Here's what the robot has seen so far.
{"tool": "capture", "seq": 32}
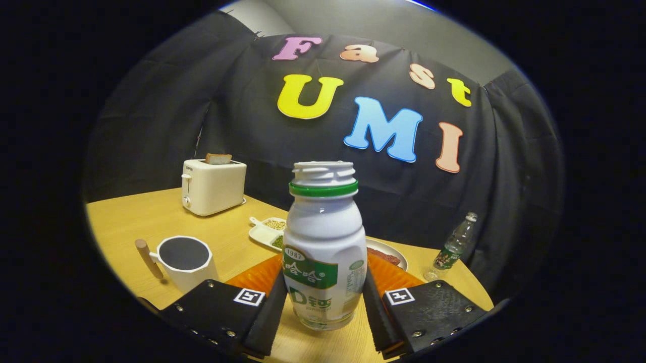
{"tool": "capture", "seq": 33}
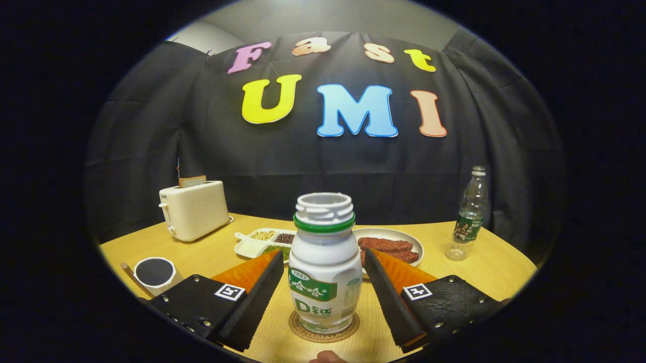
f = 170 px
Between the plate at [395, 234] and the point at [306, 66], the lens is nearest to the plate at [395, 234].
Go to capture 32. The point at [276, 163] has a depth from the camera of 80.1 centimetres.
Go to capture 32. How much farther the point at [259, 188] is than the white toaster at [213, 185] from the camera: 41.1 centimetres.
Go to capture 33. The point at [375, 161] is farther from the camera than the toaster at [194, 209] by 32.7 centimetres.
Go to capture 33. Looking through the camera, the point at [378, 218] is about 71.2 centimetres away.
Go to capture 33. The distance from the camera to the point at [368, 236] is 41.2 centimetres.
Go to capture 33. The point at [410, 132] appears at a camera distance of 65.3 centimetres.
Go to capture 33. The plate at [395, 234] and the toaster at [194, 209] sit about 56.7 centimetres from each other.
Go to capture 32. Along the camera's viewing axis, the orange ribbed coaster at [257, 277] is 9.3 centimetres out.
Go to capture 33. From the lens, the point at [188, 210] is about 33.4 centimetres away.
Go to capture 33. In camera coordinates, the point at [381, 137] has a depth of 66.9 centimetres.
